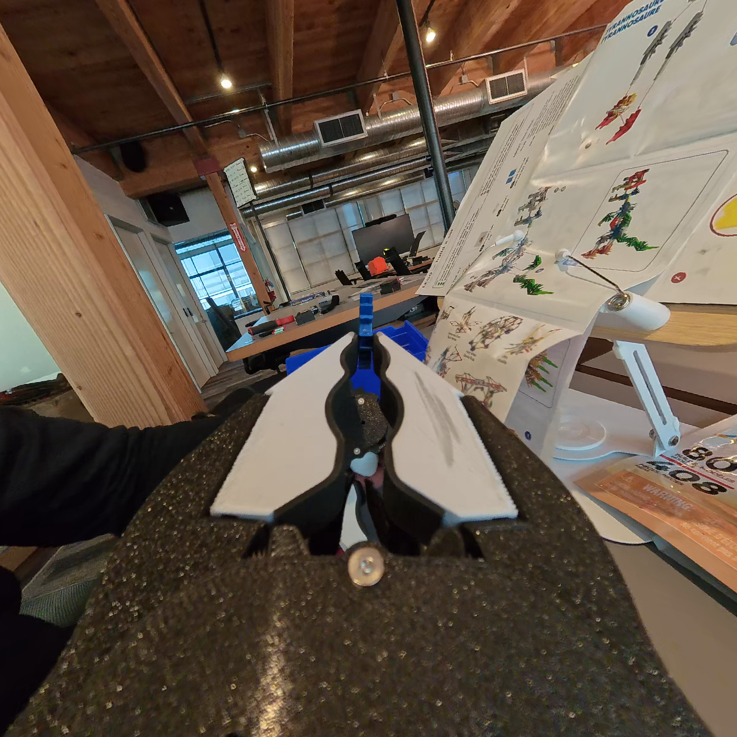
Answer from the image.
### Pixel (39, 405) is less than 200 cm from camera, true? Yes or no?
No

### Which of the white stand at pixel (638, 379) and the black sleeve at pixel (88, 470) is at the greater distance from the camera?
The black sleeve

### What's the range from the camera to the instruction sheet at pixel (598, 223), in cm?
~23.9 cm

### Would pixel (650, 432) be more than 10 cm from the camera in this shot? Yes or no?
Yes

### camera distance: pixel (278, 48) less than pixel (709, 561)? Yes or no?
No

### So is pixel (407, 516) further from the camera than 5 cm, would you say? Yes or no?
Yes

